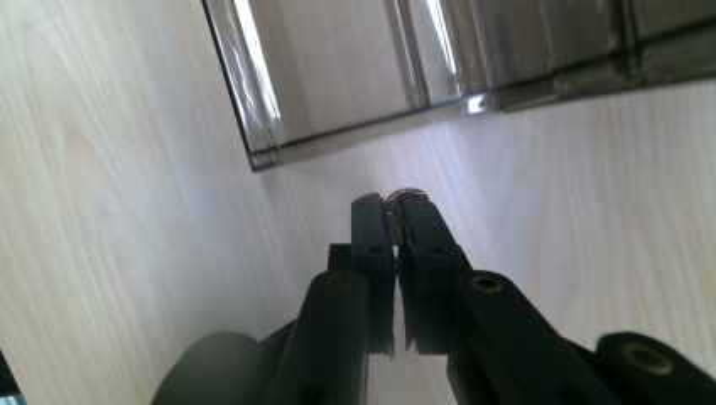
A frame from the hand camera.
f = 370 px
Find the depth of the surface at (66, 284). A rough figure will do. ~17 cm
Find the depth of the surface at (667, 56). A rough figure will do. ~7 cm
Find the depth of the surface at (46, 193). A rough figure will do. ~16 cm
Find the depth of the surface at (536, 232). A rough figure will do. ~16 cm
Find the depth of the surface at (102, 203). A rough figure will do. ~16 cm
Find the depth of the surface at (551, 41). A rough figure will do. ~14 cm
